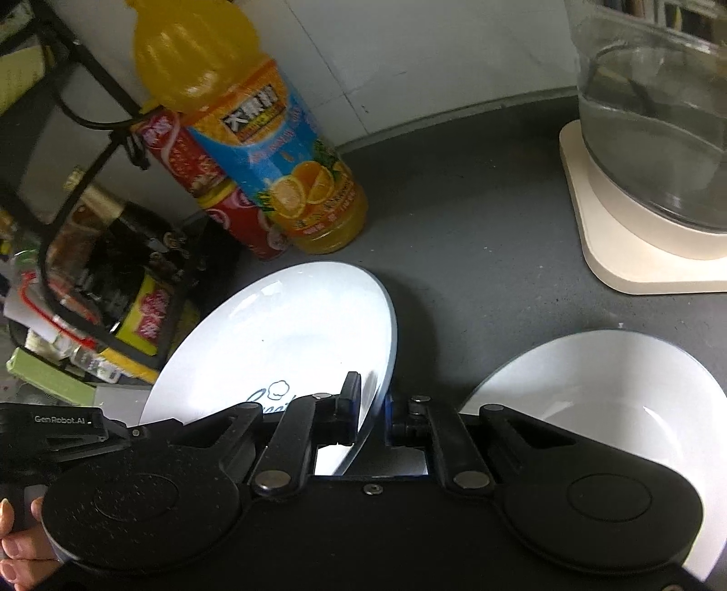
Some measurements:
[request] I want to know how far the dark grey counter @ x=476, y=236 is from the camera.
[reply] 9.3 inches
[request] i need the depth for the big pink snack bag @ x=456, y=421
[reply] I can't answer that: there isn't a big pink snack bag in the photo.
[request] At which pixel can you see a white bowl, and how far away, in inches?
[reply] x=599, y=391, 5.5 inches
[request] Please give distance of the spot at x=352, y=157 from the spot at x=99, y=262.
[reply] 9.5 inches
